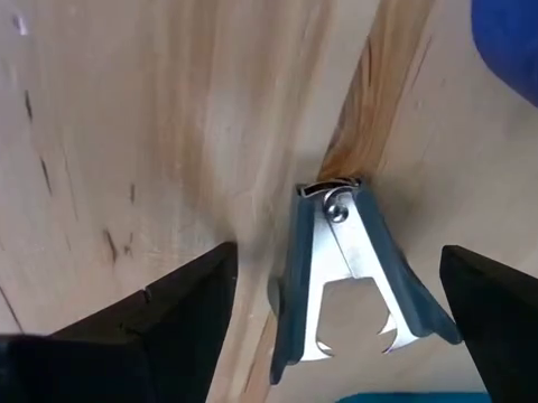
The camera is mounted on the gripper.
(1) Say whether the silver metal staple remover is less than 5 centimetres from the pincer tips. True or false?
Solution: True
